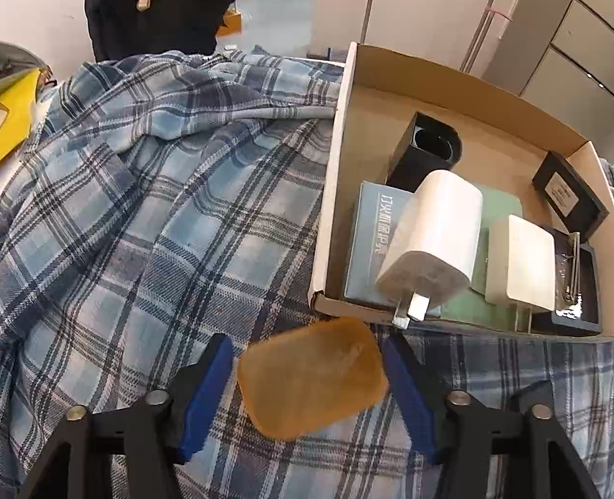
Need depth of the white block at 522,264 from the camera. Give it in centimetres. 13.2 cm.
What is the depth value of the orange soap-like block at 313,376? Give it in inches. 4.4 in.
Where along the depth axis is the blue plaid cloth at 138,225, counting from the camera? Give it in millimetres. 158 mm.
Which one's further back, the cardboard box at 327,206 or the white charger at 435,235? The cardboard box.
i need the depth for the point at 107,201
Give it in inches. 5.8 in.
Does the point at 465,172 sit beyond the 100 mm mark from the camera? Yes.
